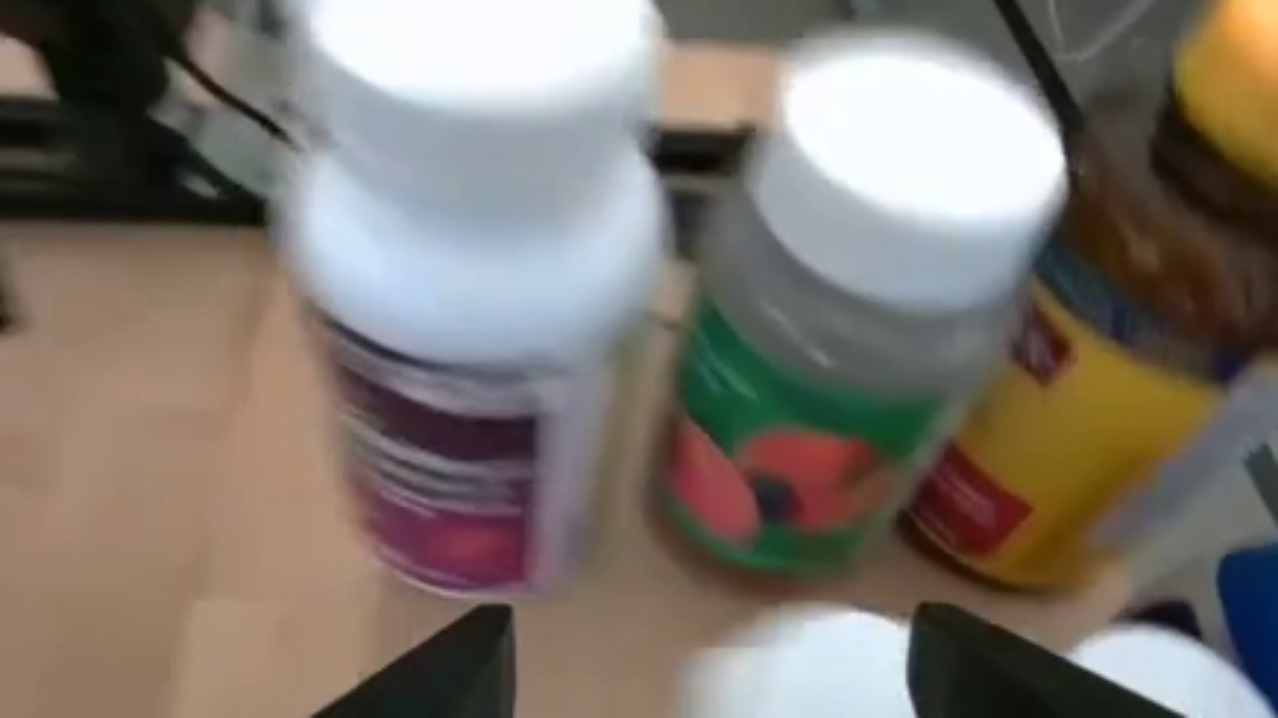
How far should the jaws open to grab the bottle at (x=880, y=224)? 0.056m.
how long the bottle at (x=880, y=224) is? 0.112m.
